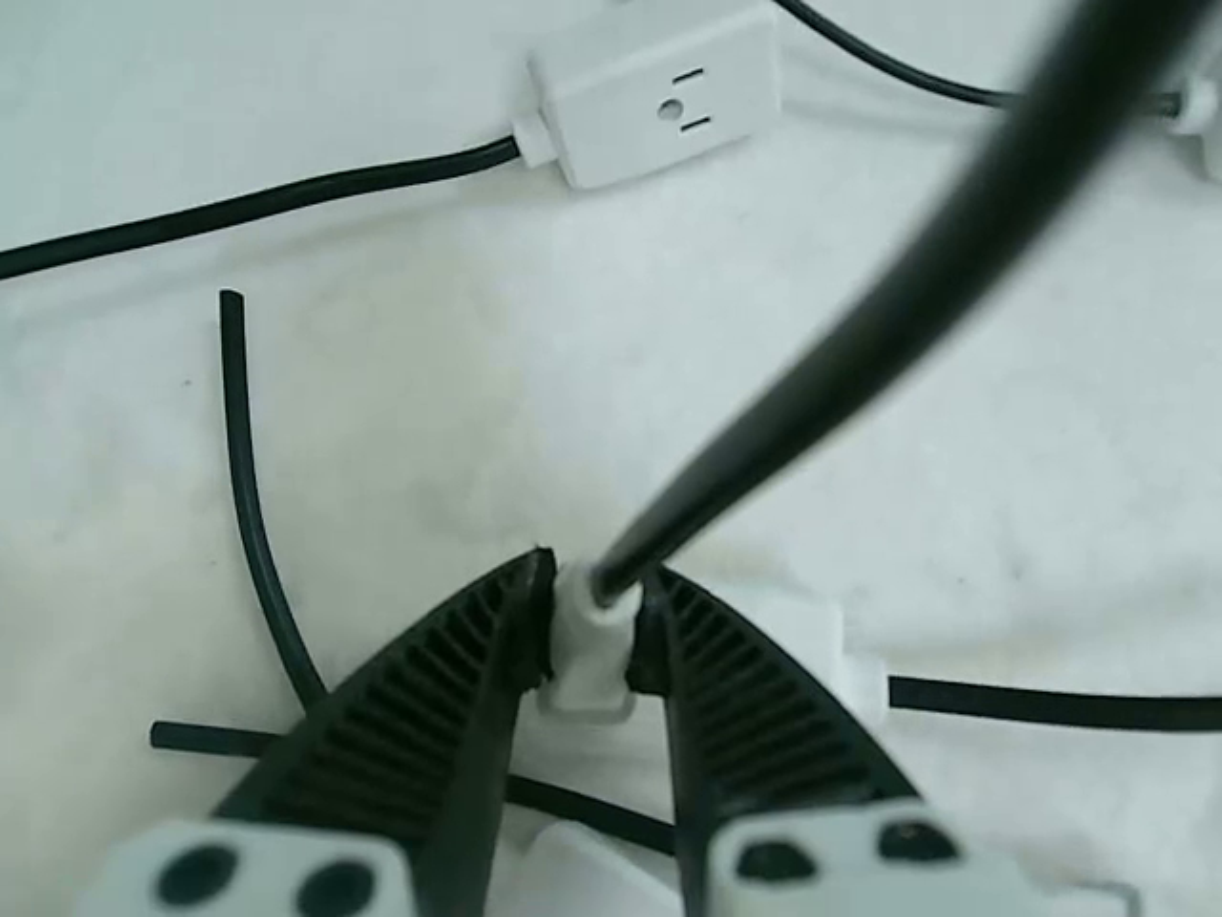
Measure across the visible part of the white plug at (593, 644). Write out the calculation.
Physical span: about 1.2 cm
Edge pixels: (550, 639), (631, 650)
Span in pixels = sqrt((631 - 550)^2 + (650 - 639)^2) = 82 px
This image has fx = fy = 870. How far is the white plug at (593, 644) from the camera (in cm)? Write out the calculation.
Distance = focal length * physical span / span in pixels = 870 * 1.2 / 82 = 12.7 cm
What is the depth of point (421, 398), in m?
0.173
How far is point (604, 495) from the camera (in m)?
0.163
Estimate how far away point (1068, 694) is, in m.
0.147
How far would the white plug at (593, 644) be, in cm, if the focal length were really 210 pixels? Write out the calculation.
Distance = focal length * physical span / span in pixels = 210 * 1.2 / 82 = 3.1 cm
